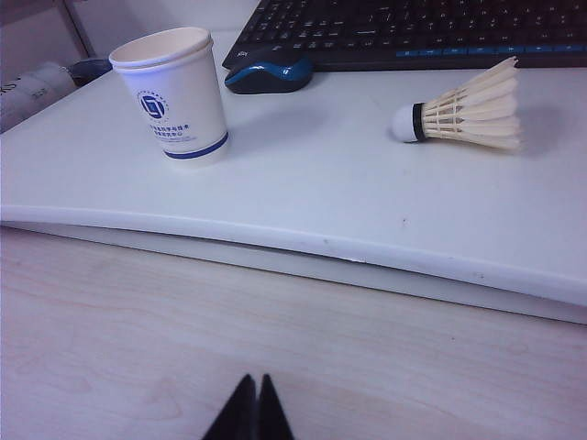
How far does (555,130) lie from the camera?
0.300 meters

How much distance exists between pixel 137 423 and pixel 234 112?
291mm

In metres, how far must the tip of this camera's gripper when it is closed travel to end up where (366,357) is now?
0.175

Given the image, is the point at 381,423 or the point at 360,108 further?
the point at 360,108

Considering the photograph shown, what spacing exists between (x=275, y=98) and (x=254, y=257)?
203 millimetres

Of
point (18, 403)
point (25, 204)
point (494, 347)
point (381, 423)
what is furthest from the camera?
point (25, 204)

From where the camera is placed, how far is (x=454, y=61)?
0.398m

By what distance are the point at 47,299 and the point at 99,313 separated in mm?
59

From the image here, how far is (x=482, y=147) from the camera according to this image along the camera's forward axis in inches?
11.81

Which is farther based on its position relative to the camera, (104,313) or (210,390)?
(104,313)

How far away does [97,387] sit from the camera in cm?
27.2

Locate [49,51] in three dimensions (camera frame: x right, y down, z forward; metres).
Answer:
(-0.454, -0.305, 0.763)

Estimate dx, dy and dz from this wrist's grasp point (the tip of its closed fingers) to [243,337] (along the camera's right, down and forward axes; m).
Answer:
(-0.028, 0.043, 0.187)

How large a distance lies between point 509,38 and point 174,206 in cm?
33.4

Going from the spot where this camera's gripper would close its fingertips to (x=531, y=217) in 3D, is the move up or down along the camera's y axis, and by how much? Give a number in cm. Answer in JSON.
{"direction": "up", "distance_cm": 3.8}

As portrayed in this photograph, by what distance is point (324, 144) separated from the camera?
342 mm

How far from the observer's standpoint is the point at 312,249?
25.8cm

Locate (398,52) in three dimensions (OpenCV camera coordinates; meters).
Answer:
(0.100, -0.166, 0.419)

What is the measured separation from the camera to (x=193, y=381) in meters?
0.264

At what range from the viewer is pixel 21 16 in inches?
27.83

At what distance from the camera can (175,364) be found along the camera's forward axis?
0.904 ft

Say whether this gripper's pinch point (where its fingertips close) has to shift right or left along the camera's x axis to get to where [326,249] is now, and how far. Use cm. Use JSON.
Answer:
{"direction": "right", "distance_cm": 2.6}

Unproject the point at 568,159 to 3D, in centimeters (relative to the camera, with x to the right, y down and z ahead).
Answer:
(17.6, -3.8, 27.3)

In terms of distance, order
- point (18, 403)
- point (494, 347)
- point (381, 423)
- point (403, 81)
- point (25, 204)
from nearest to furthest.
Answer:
point (381, 423) < point (494, 347) < point (18, 403) < point (25, 204) < point (403, 81)

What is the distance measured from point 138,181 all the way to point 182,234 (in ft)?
0.270
